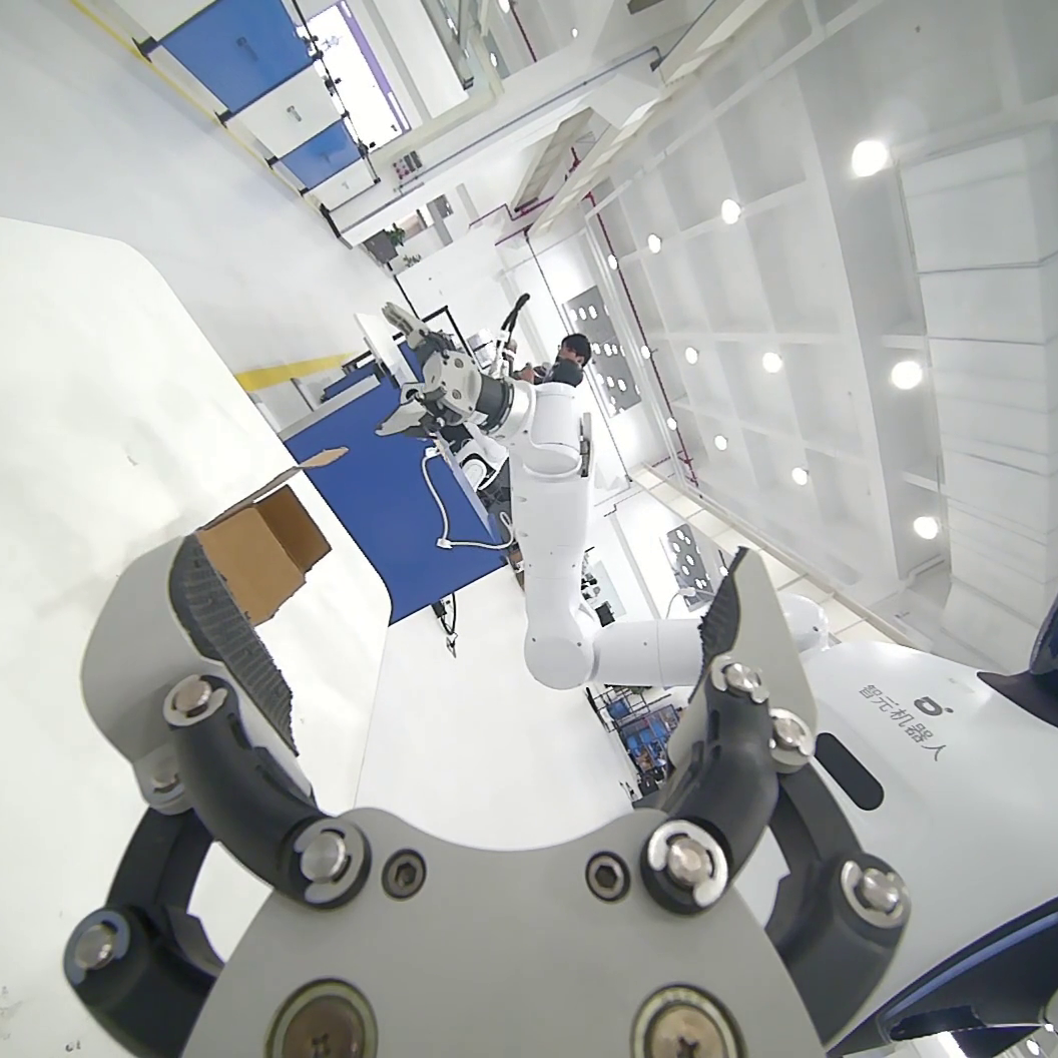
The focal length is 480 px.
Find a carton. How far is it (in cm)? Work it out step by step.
Pixel: (263, 558)
Endpoints: (238, 505), (295, 593)
Apparent span = √((295 - 238)² + (593 - 505)²) = 105 px
True span ≈ 7.5 cm
Distance = focal length × true span / apparent span = 480 × 7.5 / 105 = 34.3 cm
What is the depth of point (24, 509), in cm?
29.4
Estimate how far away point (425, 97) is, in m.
4.989
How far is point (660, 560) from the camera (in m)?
6.335
